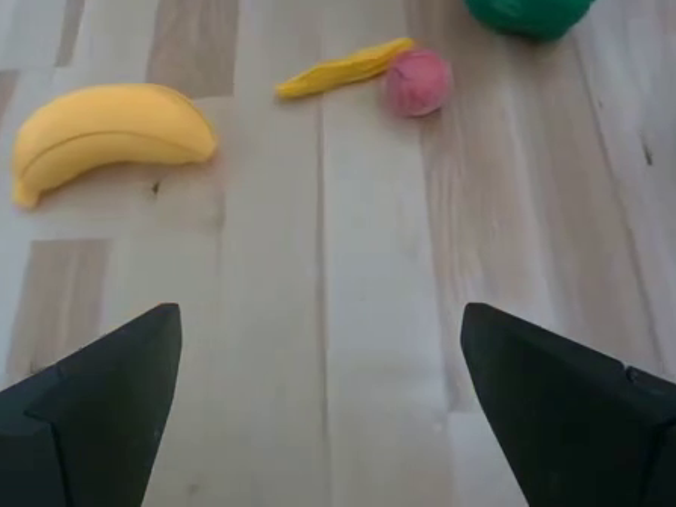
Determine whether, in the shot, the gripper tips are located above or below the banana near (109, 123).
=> below
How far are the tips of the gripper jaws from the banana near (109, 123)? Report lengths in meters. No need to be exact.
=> 0.14
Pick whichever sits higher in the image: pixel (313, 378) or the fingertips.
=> the fingertips
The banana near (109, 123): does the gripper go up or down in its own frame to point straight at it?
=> up
